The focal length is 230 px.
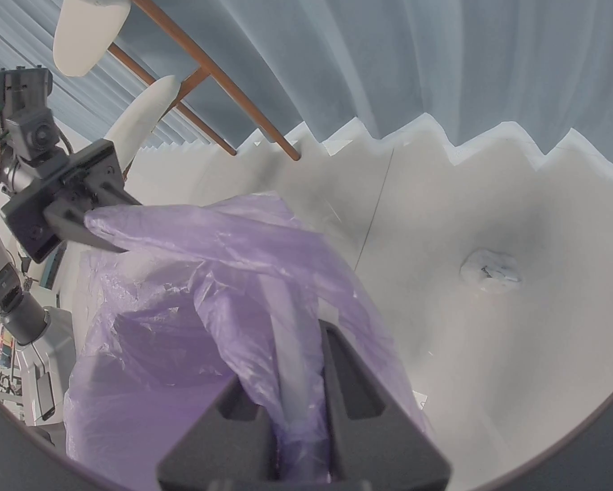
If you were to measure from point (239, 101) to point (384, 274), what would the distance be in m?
0.535

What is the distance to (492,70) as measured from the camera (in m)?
0.271

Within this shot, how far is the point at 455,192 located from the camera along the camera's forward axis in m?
0.454

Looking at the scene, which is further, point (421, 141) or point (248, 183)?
point (248, 183)

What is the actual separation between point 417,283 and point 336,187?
12.59 inches

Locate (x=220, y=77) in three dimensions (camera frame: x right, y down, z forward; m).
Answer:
(-0.199, -0.378, 0.423)

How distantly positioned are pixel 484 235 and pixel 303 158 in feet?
1.799

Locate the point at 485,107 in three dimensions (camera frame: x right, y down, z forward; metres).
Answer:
(0.372, -0.269, 0.346)

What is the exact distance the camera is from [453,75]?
0.940 ft

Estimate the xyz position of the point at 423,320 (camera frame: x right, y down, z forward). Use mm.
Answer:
(225, 149, 417)

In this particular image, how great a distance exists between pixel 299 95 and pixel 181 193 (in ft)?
2.564

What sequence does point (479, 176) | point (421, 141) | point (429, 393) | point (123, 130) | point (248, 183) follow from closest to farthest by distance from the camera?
1. point (123, 130)
2. point (429, 393)
3. point (479, 176)
4. point (421, 141)
5. point (248, 183)

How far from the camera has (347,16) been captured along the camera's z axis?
10.72 inches

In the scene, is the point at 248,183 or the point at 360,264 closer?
the point at 360,264

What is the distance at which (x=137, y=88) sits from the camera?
2.269ft

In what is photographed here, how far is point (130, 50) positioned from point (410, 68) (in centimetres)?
78.4

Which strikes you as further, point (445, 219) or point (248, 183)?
point (248, 183)

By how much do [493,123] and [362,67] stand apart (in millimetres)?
332

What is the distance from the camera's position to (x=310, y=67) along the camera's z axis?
44.5cm

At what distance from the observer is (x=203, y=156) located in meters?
1.024

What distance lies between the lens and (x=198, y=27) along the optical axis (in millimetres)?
373

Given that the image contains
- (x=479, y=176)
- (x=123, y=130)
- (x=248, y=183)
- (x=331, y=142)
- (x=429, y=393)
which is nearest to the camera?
(x=123, y=130)

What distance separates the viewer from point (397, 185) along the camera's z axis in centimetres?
52.6
